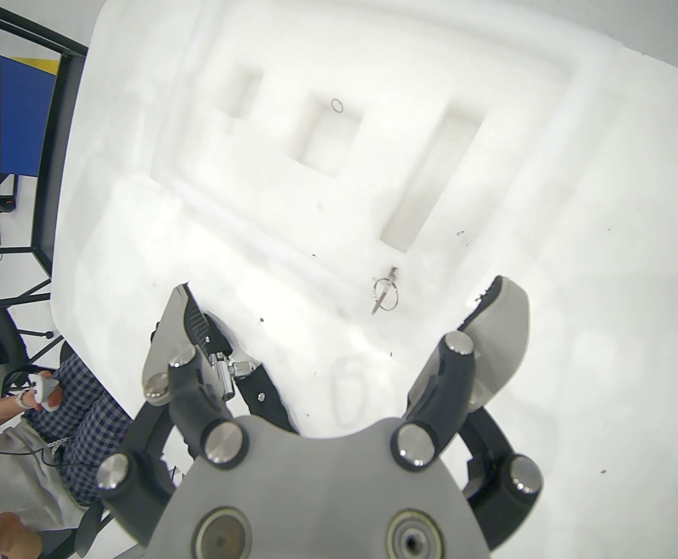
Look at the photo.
[INFO] sensor-to-white foam tray @ 477,63 distance (centimeters): 14.6
[INFO] viewer distance to the point at 109,143 (centimeters): 34.2
[INFO] 3D dist the white foam tray @ 477,63 to the point at 193,363 (centimeters): 21.9
[INFO] the point at 193,363-to-point at 551,84 depth gap (centimeters): 5.3
[INFO] the point at 227,331 z distance from camera (centimeters): 28.4
[INFO] closer: the point at 418,229 or the point at 265,55: point at 418,229
